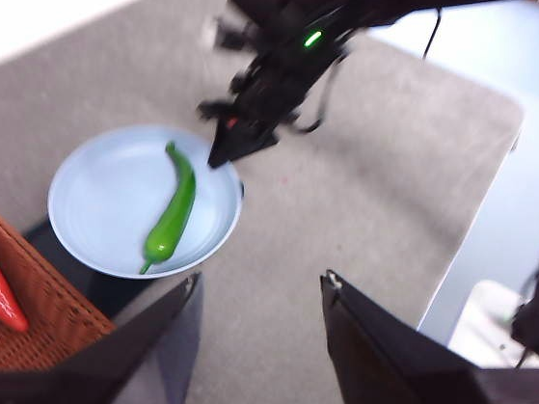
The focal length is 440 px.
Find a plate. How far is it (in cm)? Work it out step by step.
Pixel: (103, 191)
Edges: (47, 202), (241, 202)
Apparent size = 241 - 47 = 194 px
True size ≈ 23.9 cm
Depth = focal length · true size / apparent size = 440 · 23.9 / 194 = 54.2 cm
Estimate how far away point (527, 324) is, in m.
0.49
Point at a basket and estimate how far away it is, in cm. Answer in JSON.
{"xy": [34, 303], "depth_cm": 46.6}
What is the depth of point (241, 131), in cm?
50.1
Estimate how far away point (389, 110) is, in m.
0.76
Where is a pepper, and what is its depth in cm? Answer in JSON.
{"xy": [172, 213], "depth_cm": 55.9}
